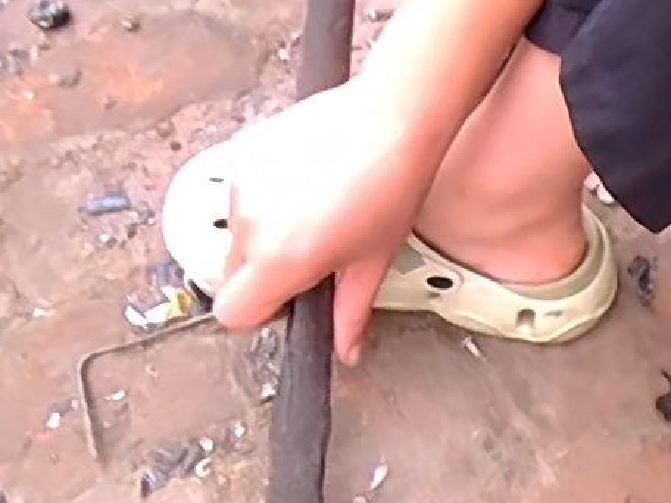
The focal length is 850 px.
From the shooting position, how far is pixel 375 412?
0.484 metres

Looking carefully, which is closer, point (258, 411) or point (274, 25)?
point (258, 411)

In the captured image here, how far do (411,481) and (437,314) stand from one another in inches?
3.99

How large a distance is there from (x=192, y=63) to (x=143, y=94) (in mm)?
41

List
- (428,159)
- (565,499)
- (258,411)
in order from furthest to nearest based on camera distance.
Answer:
(258,411)
(565,499)
(428,159)

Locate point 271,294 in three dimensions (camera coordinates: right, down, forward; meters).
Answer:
(-0.026, 0.018, 0.374)

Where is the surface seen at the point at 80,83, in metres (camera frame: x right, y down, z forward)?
(-0.180, -0.122, 0.637)

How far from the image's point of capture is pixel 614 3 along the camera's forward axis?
27.9 cm

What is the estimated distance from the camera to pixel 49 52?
2.157 ft

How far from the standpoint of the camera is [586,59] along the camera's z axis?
0.957ft

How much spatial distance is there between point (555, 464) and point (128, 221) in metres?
0.307

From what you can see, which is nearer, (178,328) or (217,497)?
(217,497)

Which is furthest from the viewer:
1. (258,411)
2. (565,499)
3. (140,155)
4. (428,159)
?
(140,155)

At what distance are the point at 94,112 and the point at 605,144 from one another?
423mm

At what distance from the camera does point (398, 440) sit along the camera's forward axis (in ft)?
1.552

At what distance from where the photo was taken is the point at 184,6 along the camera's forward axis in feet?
2.222

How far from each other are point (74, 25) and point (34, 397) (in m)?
0.299

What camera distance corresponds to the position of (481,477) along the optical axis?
457 millimetres

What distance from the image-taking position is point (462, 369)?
492 millimetres

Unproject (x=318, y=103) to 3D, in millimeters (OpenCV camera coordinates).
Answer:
(-7, -67, 384)

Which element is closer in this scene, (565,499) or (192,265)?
(565,499)

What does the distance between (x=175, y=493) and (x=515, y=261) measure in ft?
0.713

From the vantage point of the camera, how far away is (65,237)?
0.569 meters
